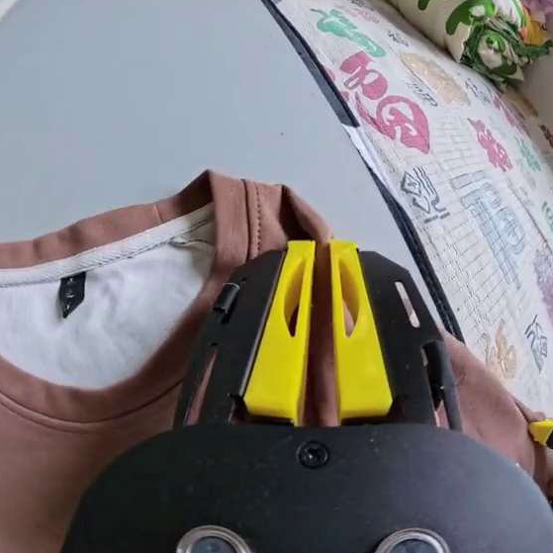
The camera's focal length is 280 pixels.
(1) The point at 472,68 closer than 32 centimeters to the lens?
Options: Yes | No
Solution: No
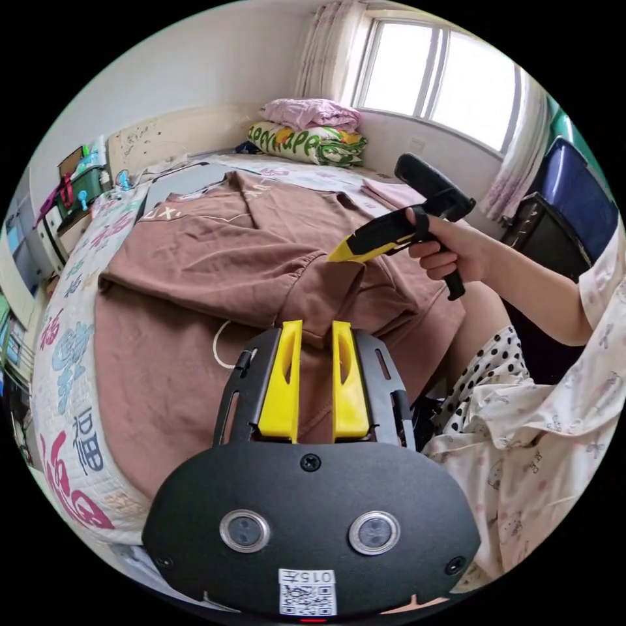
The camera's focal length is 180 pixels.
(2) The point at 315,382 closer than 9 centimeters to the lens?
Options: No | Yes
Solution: No
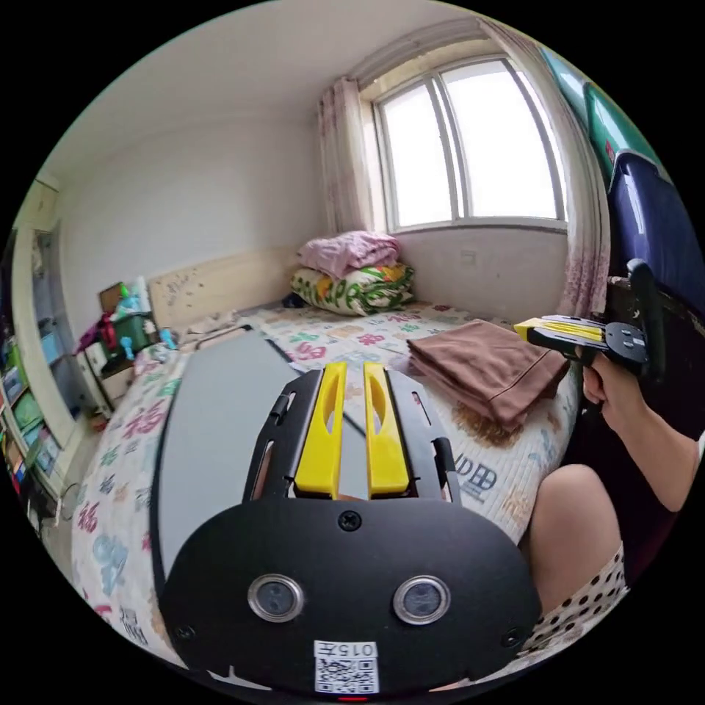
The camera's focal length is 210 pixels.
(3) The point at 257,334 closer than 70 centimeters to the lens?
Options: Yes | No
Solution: No
